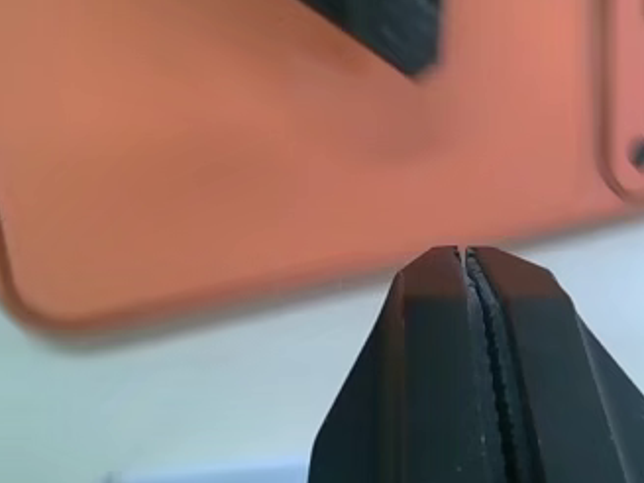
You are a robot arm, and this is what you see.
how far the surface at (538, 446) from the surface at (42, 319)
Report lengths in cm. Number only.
8.9

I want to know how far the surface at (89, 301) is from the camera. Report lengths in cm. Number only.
12.7

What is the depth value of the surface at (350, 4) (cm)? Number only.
10.8

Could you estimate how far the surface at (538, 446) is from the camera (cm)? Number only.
6.0

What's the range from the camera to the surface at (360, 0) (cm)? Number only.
10.8

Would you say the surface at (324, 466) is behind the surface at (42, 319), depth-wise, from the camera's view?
No

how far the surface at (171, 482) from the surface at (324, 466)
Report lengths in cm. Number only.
8.1

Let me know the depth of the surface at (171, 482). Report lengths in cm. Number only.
13.8

